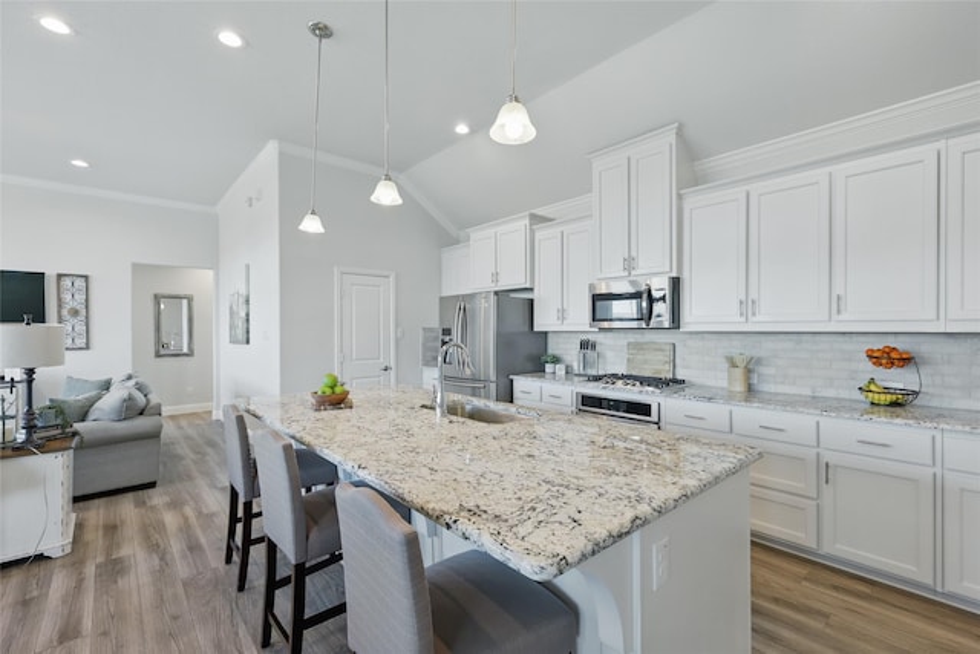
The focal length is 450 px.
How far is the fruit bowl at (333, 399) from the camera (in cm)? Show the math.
Opposite edges: (311, 401), (351, 400)
Real size ≈ 21.4 cm
Size in the image = √((351 − 311)² + (401 − 400)²) = 40 px
Depth = focal length × real size / size in the image = 450 × 21.4 / 40 = 240.8 cm
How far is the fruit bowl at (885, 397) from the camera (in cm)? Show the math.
Opposite edges: (861, 394), (918, 394)
Real size ≈ 32.9 cm
Size in the image = 918 − 861 = 57 px
Depth = focal length × real size / size in the image = 450 × 32.9 / 57 = 259.7 cm
